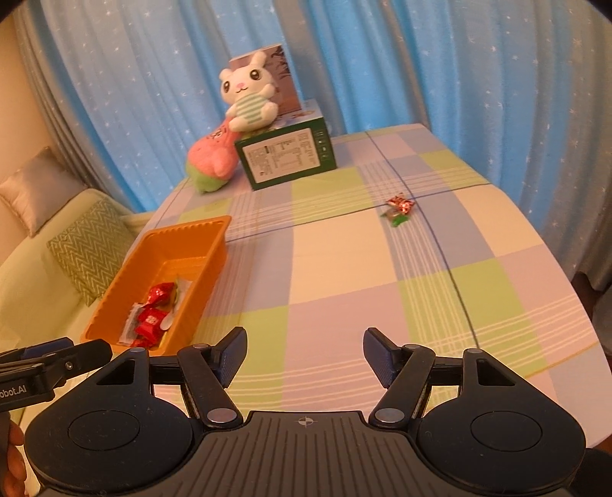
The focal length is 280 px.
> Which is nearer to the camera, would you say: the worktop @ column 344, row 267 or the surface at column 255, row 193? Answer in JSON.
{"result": "worktop @ column 344, row 267"}
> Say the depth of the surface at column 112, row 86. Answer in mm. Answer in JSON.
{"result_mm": 876}
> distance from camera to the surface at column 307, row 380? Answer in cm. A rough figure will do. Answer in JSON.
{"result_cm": 30}
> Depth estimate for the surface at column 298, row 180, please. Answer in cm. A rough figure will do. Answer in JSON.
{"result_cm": 62}
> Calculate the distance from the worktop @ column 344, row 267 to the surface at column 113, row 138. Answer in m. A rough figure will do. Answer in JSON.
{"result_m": 1.37}
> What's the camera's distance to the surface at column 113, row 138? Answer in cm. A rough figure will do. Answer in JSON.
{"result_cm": 109}
